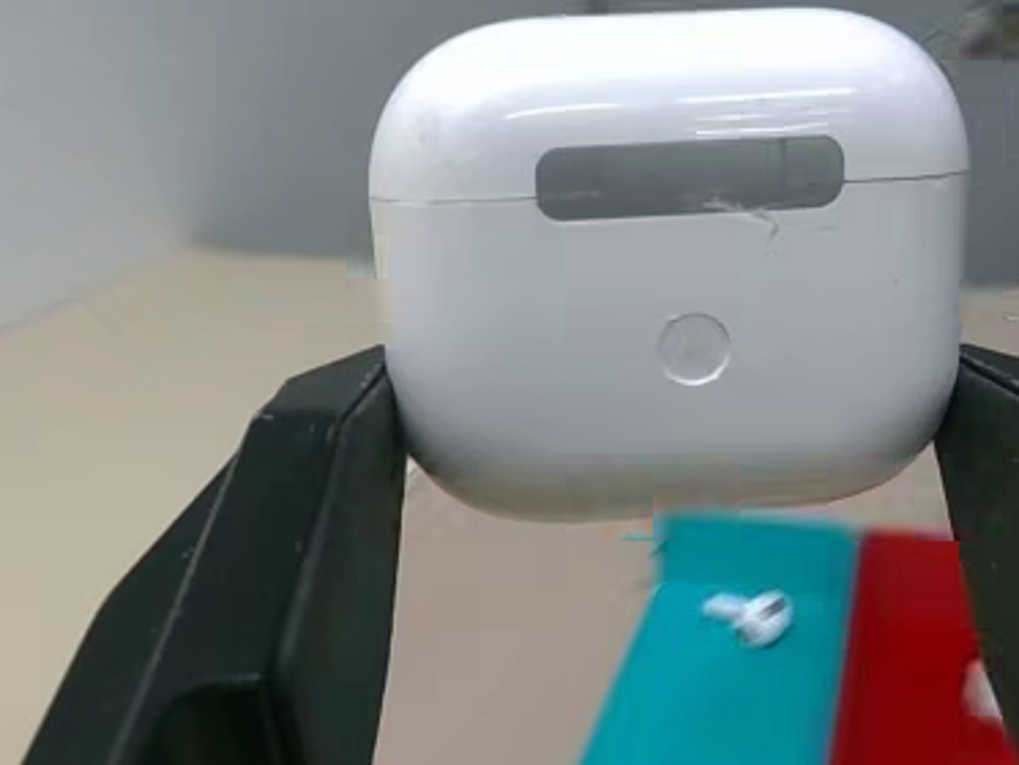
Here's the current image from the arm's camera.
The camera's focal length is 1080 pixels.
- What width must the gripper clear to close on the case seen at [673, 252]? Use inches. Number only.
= 1.9
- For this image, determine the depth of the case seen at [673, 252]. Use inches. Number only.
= 3.4
